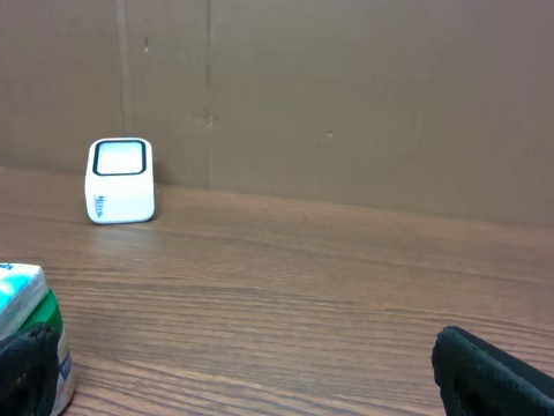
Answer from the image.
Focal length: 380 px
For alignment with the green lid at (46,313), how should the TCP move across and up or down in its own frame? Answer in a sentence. Go 13.7 centimeters left and 9.3 centimeters down.
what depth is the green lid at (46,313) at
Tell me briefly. About 24.3 centimeters from the camera.
